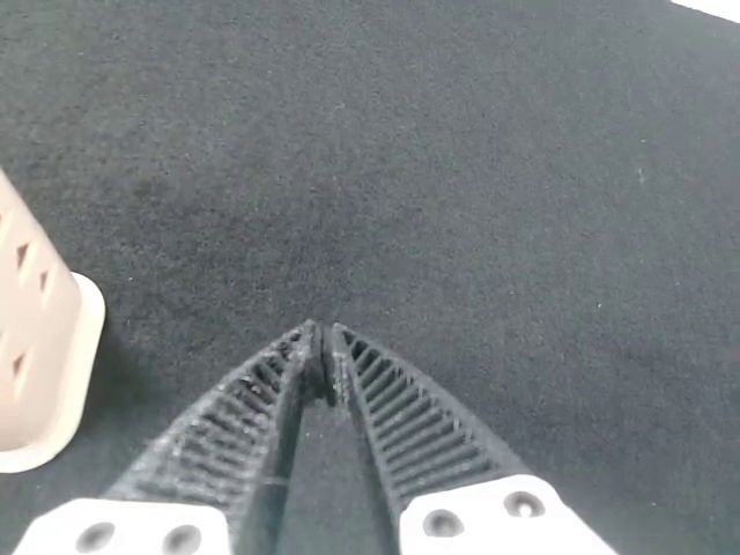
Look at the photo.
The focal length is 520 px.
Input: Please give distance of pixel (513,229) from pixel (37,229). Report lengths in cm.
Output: Around 19.0 centimeters, point to point.
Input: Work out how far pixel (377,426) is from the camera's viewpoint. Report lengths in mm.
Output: 97 millimeters, roughly.
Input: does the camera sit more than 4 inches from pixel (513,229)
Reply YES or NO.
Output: YES
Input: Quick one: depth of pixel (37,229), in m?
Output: Estimated at 0.157 meters.
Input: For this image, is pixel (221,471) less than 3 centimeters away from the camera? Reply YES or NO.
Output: NO
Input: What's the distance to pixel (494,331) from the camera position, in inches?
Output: Close to 8.8 inches.
